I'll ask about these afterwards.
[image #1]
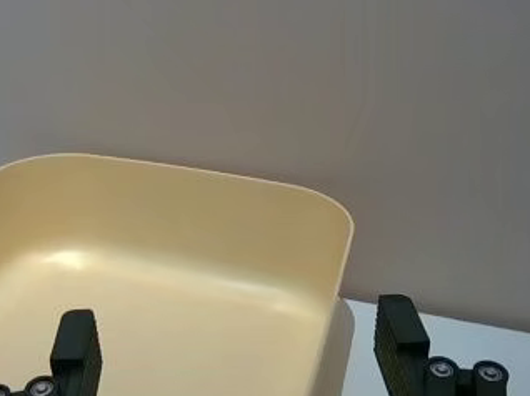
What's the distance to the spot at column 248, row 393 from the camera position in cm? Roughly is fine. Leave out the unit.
38
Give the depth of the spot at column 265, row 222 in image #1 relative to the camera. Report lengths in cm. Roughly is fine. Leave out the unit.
44
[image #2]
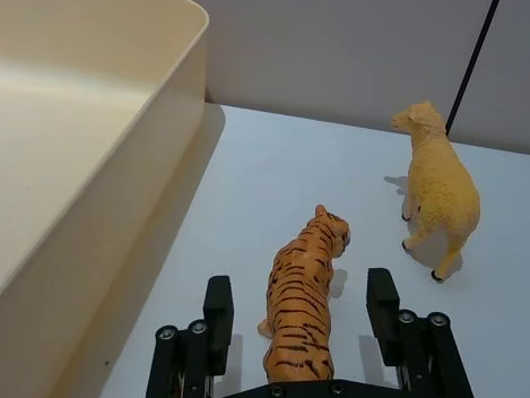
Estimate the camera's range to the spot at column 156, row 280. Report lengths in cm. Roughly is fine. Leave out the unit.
24
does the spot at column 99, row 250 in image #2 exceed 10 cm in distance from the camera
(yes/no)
Yes
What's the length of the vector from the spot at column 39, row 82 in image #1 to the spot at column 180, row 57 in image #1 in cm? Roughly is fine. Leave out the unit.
11
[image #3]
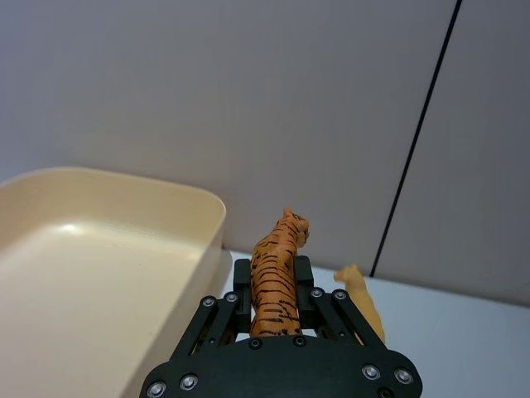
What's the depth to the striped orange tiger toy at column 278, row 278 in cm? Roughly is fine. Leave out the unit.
16
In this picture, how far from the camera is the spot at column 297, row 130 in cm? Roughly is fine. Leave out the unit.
36
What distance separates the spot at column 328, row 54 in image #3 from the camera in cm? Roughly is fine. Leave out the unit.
32
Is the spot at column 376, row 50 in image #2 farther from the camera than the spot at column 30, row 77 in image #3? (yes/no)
No
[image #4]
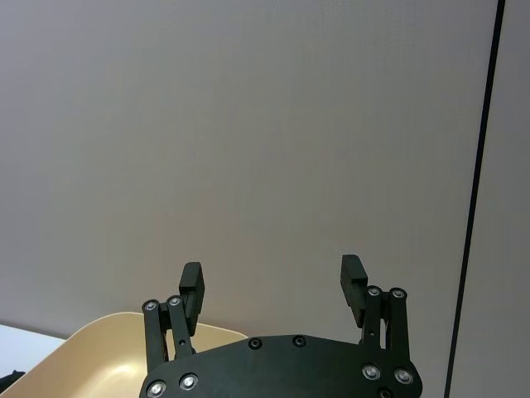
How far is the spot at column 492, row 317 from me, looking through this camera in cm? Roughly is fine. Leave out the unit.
30
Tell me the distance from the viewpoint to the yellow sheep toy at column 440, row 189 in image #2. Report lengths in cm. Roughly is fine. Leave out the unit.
23
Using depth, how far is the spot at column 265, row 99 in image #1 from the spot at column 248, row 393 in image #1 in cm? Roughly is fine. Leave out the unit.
19
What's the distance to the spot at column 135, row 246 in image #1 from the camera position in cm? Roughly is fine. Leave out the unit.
47
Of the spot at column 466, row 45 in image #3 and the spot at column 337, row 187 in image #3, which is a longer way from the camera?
spot at column 337, row 187 in image #3
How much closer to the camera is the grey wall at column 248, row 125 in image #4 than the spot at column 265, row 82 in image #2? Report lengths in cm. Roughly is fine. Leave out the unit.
5
